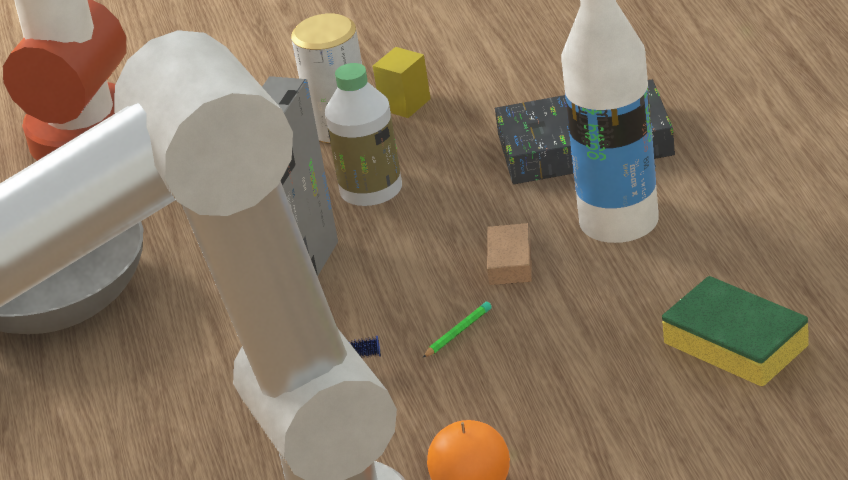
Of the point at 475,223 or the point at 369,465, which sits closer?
the point at 369,465

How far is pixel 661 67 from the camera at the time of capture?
7.498 ft

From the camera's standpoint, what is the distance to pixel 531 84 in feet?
7.519

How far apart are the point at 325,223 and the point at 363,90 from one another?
0.135 meters

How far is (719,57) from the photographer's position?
2286 millimetres

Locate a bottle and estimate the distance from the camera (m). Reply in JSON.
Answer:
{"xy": [362, 139], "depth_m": 2.106}

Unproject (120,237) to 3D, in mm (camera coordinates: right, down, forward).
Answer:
(-295, -2, 2114)

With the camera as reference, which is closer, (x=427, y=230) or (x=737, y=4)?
(x=427, y=230)

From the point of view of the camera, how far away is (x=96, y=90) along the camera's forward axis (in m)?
2.243

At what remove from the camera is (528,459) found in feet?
5.986

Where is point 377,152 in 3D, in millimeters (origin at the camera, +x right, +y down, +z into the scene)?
(-45, -85, 2120)

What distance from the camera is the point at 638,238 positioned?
6.731ft

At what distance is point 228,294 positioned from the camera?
1583 mm

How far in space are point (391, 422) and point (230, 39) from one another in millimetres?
883

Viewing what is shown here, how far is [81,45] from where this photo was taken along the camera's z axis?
2221 mm

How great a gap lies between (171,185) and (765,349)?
0.610 m

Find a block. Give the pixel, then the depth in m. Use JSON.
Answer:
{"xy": [402, 81], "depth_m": 2.244}

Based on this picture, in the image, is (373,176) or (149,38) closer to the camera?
(373,176)

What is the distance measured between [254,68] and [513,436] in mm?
699
